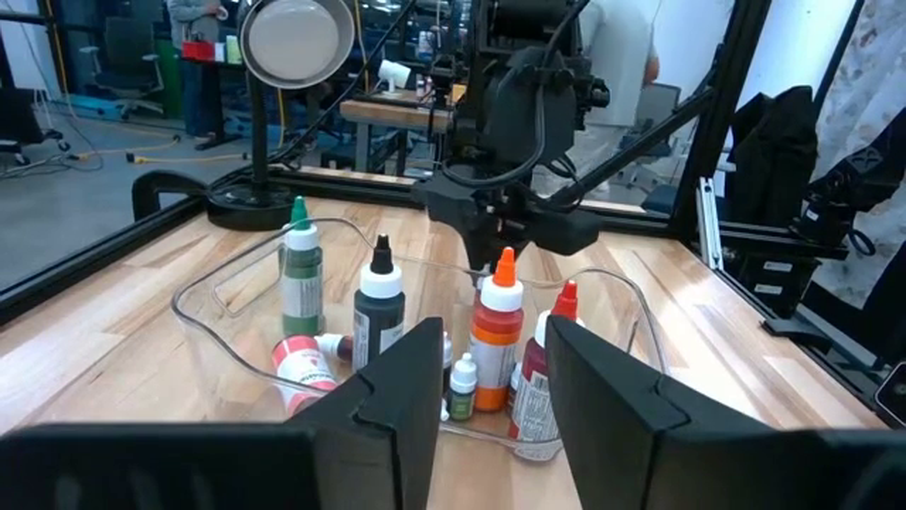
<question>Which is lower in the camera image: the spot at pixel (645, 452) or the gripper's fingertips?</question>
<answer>The spot at pixel (645, 452).</answer>
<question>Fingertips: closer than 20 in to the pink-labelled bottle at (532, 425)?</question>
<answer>Yes.</answer>
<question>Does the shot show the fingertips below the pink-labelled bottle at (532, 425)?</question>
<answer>No.</answer>
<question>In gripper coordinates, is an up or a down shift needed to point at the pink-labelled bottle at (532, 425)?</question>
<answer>Down.</answer>
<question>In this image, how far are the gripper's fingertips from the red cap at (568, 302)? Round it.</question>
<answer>Approx. 17 cm.</answer>
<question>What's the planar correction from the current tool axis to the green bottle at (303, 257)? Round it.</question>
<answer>Left by 13 cm, down by 7 cm.</answer>
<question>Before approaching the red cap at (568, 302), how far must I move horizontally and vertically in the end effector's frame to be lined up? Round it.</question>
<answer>Right by 5 cm, down by 6 cm.</answer>
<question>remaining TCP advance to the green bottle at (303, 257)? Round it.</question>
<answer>Approx. 25 cm.</answer>
